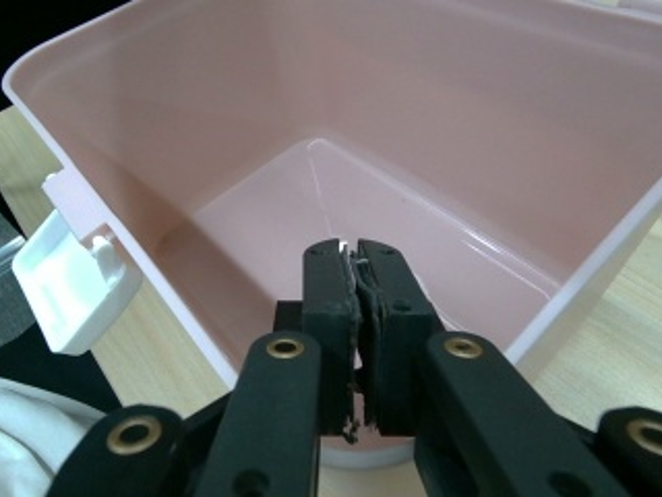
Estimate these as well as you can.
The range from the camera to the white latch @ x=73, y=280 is 12.8 cm.
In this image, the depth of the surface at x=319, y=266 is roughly 9.5 cm.
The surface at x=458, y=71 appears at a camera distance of 19.8 cm.
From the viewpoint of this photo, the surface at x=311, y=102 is 29.2 cm away.
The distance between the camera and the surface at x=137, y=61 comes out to 21.1 cm.
